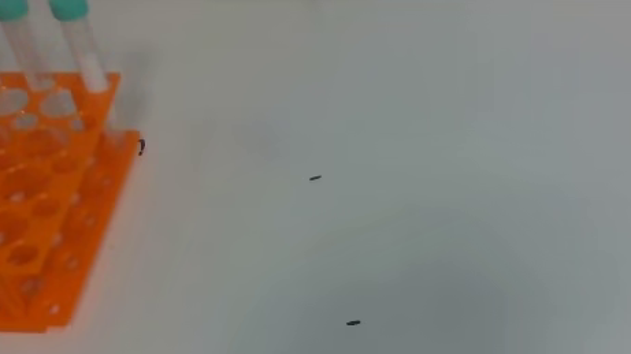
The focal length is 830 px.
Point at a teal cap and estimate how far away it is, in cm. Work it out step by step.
Position in the image: (69, 3)
Edge pixels: (51, 7), (86, 0)
Span in pixels = √((86 − 51)² + (7 − 0)²) = 36 px
Actual span ≈ 2.0 cm
Depth = focal length × actual span ÷ span in pixels = 830 × 2.0 ÷ 36 = 46.1 cm
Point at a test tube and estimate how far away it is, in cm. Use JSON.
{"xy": [8, 3], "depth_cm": 49.0}
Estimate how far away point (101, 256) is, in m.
0.51
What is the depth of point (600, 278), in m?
0.49
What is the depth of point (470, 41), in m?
0.65
